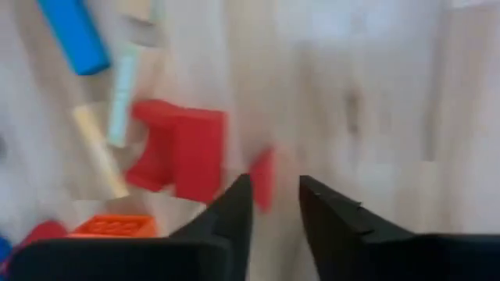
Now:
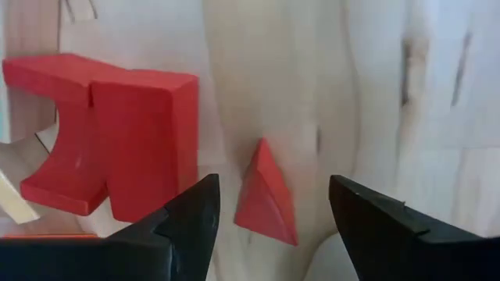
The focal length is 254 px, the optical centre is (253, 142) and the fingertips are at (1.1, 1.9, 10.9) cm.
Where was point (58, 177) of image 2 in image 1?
[144, 168]
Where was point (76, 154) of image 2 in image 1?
[157, 156]
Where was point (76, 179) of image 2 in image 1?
[156, 171]
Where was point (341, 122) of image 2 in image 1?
[313, 141]
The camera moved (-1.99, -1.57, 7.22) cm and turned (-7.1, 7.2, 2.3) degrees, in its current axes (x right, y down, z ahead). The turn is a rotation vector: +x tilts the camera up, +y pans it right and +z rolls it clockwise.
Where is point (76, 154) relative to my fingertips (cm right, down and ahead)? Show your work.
In image 1: (157, 156)
Lens distortion: small
Corrected for the turn = (157, 156) rotated by (7.1, -7.2, -2.3) degrees = (119, 129)
Shift in x = 119 - 76 = 43 px
Pixels from centre = 119 - 253 = -134 px
Depth = (focal length · move right - pixels from centre · move ahead) / shift = (254 · (-1.99) - (-134) · 7.22) / 43 = (-505.46 - (-967.48)) / 43 = 462.02 / 43 = 10.7 cm
Right of the camera = (x - centre x) · depth / focal length = (76 - 253) · 10.7 / 254 = -7.5 cm
Down from the camera = (y - centre y) · depth / focal length = (154 - 142) · 10.7 / 254 = 0.5 cm
From the fingertips = (right, down, depth) - fingertips = (-7.5, 0.5, 10.7) - (1.1, 1.9, 10.9) = (-8.6, -1.4, -0.2) cm
Between the fingers? no
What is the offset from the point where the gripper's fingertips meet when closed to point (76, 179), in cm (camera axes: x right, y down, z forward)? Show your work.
In image 1: (156, 171)
Lens distortion: small
Corrected for the turn = (156, 171) rotated by (7.1, -7.2, -2.3) degrees = (119, 145)
Shift in x = 119 - 76 = 43 px
Pixels from centre = 119 - 253 = -134 px
Depth = (focal length · move right - pixels from centre · move ahead) / shift = (254 · (-1.99) - (-134) · 7.22) / 43 = (-505.46 - (-967.48)) / 43 = 462.02 / 43 = 10.7 cm
Right of the camera = (x - centre x) · depth / focal length = (76 - 253) · 10.7 / 254 = -7.5 cm
Down from the camera = (y - centre y) · depth / focal length = (179 - 142) · 10.7 / 254 = 1.6 cm
From the fingertips = (right, down, depth) - fingertips = (-7.5, 1.6, 10.7) - (1.1, 1.9, 10.9) = (-8.6, -0.3, -0.2) cm
Between the fingers? no
